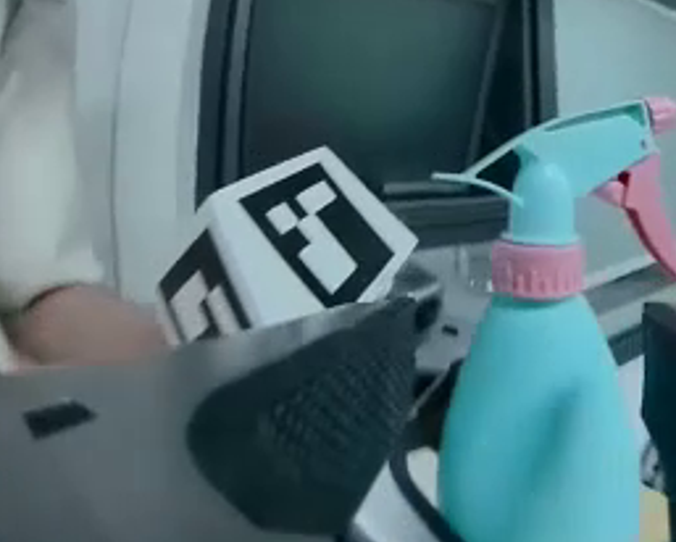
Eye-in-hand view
The surface at <380, 46> lies at a distance from the surface at <430, 40> of about 0.165 metres.
The depth of the surface at <380, 46> is 1.037 metres.
When the surface at <272, 288> and the surface at <422, 17> are compared by distance to the camera, the closer is the surface at <272, 288>.
The surface at <261, 159> sits 1.103 metres from the camera.
Relative to the camera, the surface at <635, 56> sits at a depth of 1.153 metres.
From the viewpoint of this photo, the surface at <430, 40> is 1.053 metres away.
The surface at <635, 56> lies at a distance from the surface at <272, 288> of about 1.798 metres.
The z-distance from the camera to the surface at <374, 164> is 1.165 metres.
